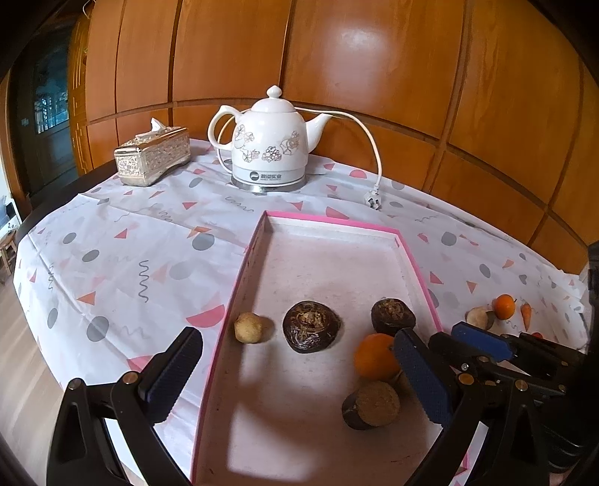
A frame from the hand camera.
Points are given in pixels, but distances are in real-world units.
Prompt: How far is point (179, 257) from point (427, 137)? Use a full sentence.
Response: The distance from point (179, 257) to point (427, 137) is 20.5 inches.

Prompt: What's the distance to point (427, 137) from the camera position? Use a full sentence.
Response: Point (427, 137) sits 15.3 inches from the camera.

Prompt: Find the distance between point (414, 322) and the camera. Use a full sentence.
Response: Along the camera's viewing axis, point (414, 322) is 7.4 inches out.

